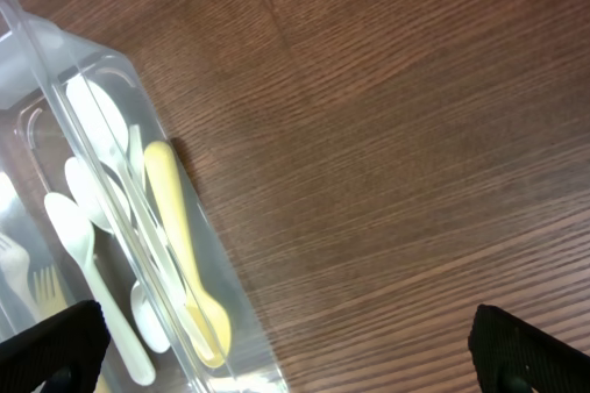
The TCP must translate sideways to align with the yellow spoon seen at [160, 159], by 8.5 cm left.
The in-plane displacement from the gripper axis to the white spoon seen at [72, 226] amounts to 15.4 cm left and 6.8 cm down.
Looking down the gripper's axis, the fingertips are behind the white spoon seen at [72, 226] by 15.8 cm.
